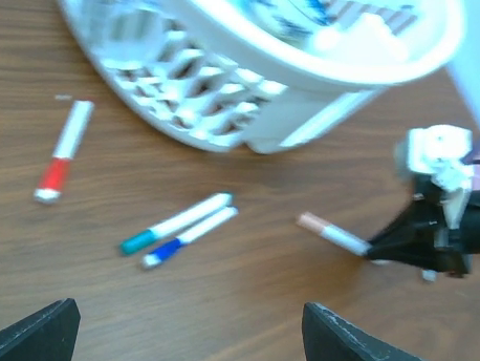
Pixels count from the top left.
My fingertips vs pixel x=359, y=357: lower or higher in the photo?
In the photo, the fingertips appear higher than pixel x=359, y=357.
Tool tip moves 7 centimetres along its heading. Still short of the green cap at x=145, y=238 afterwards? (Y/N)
Y
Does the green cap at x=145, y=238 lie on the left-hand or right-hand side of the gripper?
The green cap at x=145, y=238? left.
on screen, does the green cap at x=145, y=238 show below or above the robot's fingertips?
The green cap at x=145, y=238 appears above the robot's fingertips in the 2D image.
